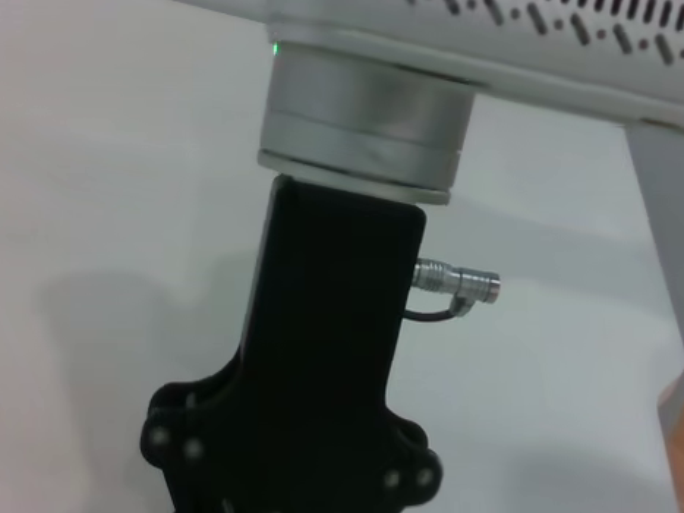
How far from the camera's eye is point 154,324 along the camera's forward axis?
1.406 ft

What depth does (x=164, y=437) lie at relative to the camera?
250 mm

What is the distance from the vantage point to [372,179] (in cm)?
23.4

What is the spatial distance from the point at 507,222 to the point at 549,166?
4.51 inches

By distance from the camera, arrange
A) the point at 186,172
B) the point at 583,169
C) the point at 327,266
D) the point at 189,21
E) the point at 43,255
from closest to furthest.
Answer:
the point at 327,266
the point at 43,255
the point at 186,172
the point at 583,169
the point at 189,21

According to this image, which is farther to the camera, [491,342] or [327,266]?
[491,342]

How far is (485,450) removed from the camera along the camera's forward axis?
1.312ft

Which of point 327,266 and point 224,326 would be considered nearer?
point 327,266

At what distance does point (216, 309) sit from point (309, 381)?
207 millimetres

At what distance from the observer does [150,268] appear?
467mm

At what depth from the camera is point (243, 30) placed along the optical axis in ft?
2.652

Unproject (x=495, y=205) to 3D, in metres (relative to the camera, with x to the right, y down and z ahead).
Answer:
(0.105, -0.035, 0.614)

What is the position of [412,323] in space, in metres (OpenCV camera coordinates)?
(0.037, 0.036, 0.473)

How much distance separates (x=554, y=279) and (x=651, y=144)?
0.352m

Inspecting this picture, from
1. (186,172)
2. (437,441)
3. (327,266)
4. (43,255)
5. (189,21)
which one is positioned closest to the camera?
(327,266)

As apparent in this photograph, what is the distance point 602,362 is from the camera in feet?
1.568

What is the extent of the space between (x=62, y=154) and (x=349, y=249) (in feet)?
1.185

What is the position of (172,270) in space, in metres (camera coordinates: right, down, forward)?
(-0.090, 0.007, 0.471)

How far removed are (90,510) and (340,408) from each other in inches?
5.16

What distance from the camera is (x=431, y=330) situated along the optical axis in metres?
0.472

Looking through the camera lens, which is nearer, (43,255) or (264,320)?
(264,320)

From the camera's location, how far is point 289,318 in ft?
0.802

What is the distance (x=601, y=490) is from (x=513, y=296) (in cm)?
14.8
